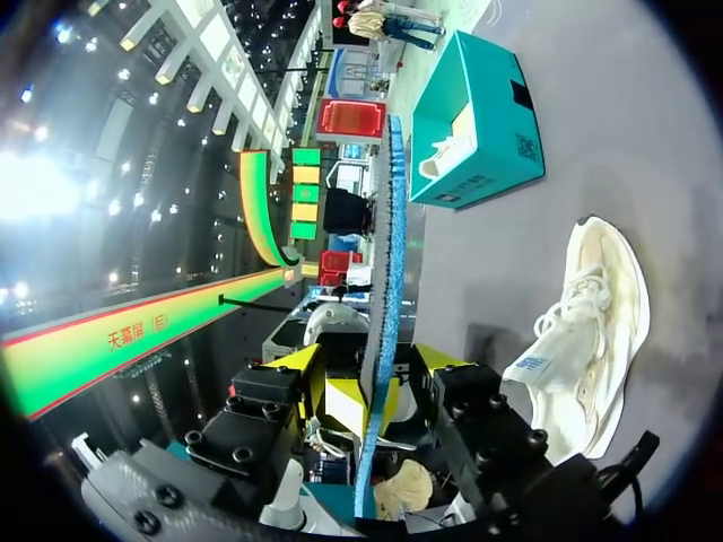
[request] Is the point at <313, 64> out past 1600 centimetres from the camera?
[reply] Nope
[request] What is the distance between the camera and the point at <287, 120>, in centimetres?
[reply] ~791.1 centimetres
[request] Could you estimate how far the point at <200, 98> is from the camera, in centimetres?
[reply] ~408.7 centimetres
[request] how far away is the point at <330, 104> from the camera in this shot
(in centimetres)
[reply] ~706.3 centimetres
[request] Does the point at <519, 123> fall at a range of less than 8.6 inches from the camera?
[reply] Nope
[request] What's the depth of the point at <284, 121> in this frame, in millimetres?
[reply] ~7812 millimetres
